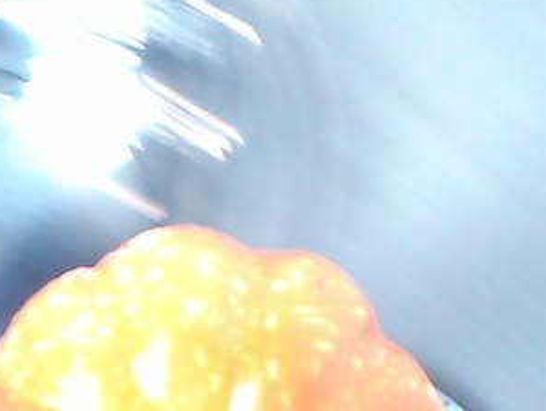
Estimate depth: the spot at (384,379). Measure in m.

0.114 meters.

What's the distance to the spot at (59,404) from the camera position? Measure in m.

0.098 meters.

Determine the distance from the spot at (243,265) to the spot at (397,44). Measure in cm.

32.8 centimeters.

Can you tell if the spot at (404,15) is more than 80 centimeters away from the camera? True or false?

False.

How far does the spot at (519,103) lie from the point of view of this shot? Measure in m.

0.426 meters.

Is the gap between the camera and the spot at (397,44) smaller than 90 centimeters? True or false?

True.

